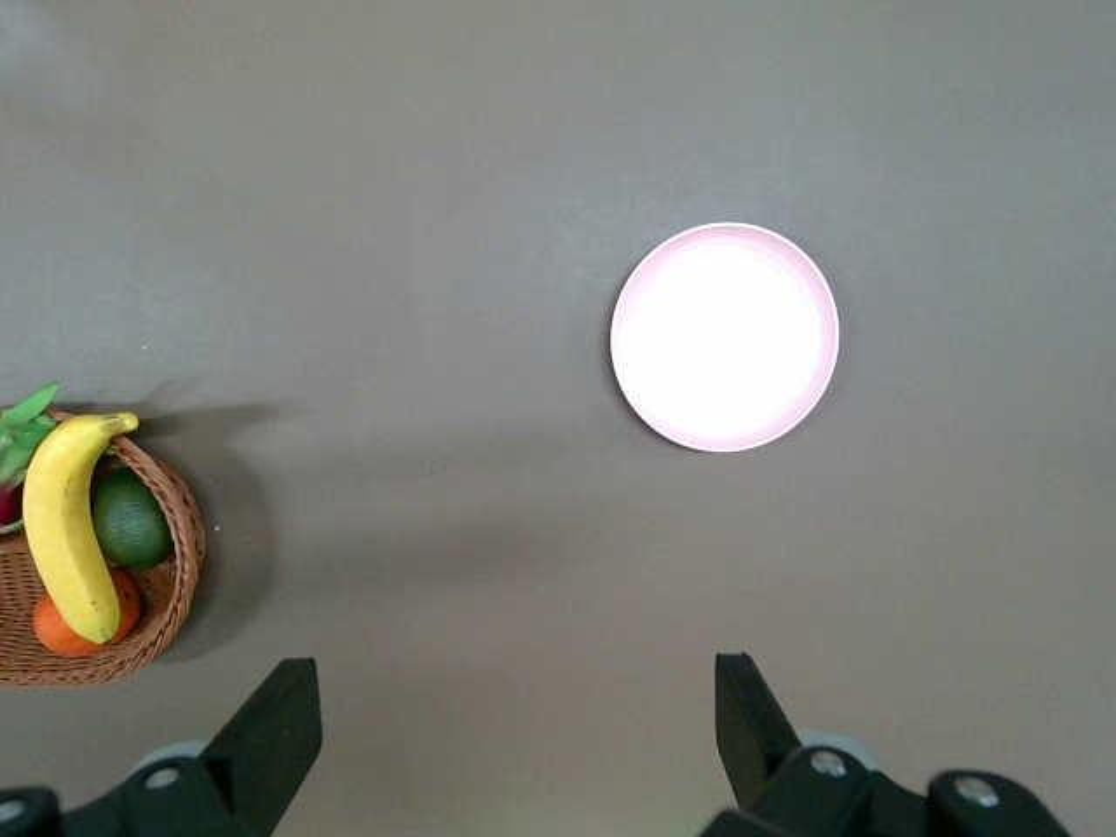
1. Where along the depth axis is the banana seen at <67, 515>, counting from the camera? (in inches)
20.8 in
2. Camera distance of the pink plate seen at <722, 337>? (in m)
0.590 m
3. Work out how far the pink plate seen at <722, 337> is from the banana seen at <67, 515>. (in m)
0.556 m
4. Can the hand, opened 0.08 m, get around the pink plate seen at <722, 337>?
no
